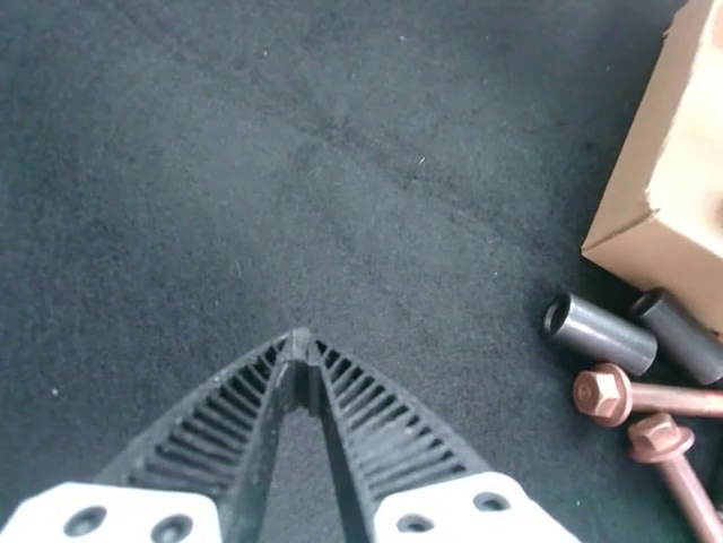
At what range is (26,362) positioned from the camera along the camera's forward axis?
16.5 centimetres

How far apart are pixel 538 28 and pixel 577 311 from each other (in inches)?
5.79

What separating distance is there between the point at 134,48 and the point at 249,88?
0.163 ft

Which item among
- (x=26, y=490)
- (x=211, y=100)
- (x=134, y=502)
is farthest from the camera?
(x=211, y=100)

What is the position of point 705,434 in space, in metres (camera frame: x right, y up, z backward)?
(0.124, -0.060, -0.185)

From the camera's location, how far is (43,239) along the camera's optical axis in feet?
0.589

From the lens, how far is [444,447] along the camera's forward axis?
0.293ft

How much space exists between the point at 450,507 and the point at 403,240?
0.131m

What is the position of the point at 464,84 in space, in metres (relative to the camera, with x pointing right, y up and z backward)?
(0.045, 0.083, -0.228)

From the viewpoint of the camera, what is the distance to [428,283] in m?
0.193

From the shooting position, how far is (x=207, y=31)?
0.219 m

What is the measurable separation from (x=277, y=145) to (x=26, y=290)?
0.103 m

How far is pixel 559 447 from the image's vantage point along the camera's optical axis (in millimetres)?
178

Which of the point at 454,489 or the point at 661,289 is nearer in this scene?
the point at 454,489

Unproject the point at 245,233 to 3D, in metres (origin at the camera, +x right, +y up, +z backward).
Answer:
(-0.044, 0.014, -0.190)

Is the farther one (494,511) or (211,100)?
(211,100)

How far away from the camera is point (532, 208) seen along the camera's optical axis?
8.28 inches

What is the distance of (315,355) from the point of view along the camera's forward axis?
0.115 meters

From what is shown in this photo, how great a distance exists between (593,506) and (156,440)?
150 millimetres

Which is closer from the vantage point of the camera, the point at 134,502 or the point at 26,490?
the point at 134,502

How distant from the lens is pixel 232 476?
0.082 m

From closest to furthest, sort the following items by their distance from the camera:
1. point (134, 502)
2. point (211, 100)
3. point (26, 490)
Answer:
point (134, 502), point (26, 490), point (211, 100)

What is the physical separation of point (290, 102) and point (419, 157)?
0.192ft
